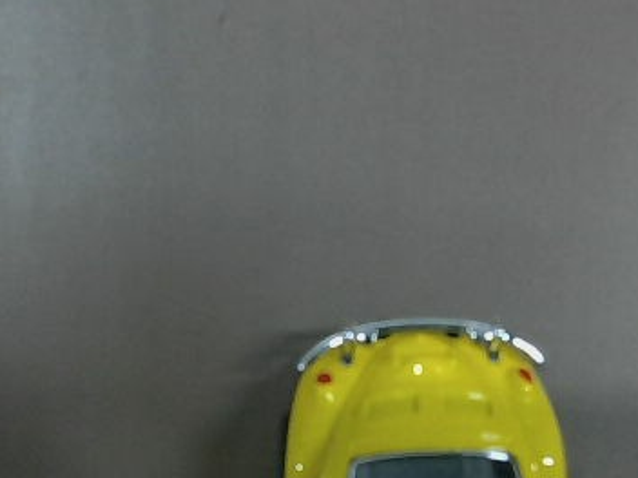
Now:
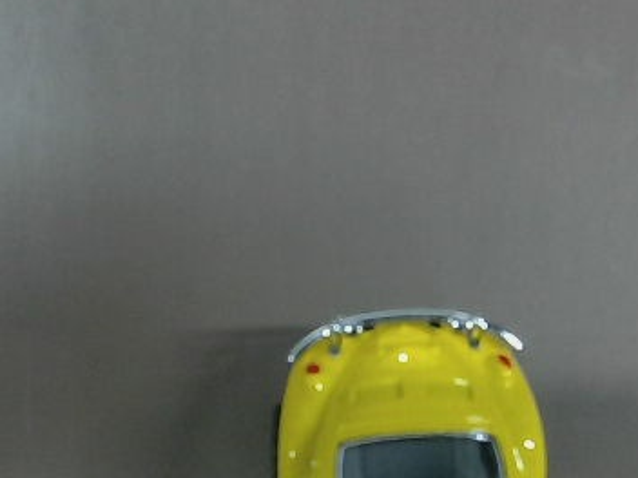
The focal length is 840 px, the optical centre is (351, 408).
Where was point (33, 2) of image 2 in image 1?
[100, 44]
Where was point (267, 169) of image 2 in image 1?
[353, 222]
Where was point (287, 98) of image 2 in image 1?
[377, 144]
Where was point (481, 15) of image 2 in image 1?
[597, 48]
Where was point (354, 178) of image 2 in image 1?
[450, 232]
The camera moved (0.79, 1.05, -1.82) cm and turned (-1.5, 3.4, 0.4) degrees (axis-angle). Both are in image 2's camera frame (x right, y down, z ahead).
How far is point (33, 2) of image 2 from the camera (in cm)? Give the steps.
In image 1: (100, 44)
Lens distortion: small
With the camera's turn undone = (100, 44) rotated by (1.5, -3.4, -0.4) degrees = (39, 12)
Parallax in y = 12 − 2 = 10 px
Pixels from centre = 12 − 408 = -396 px
Depth = (focal length × move down − pixels from centre × move ahead) / parallax = (840 × 1.05 − (-396) × (-1.82)) / 10 = (882 − 720.72) / 10 = 161.28 / 10 = 16.1 cm
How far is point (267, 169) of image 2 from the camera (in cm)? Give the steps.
In image 1: (353, 222)
Lens distortion: small
With the camera's turn undone = (353, 222) rotated by (1.5, -3.4, -0.4) degrees = (302, 199)
Parallax in x = 302 − 267 = 35 px
Pixels from centre = 302 − 351 = -49 px
Depth = (focal length × move right − pixels from centre × move ahead) / parallax = (840 × 0.79 − (-49) × (-1.82)) / 35 = (663.6 − 89.18) / 35 = 574.42 / 35 = 16.4 cm
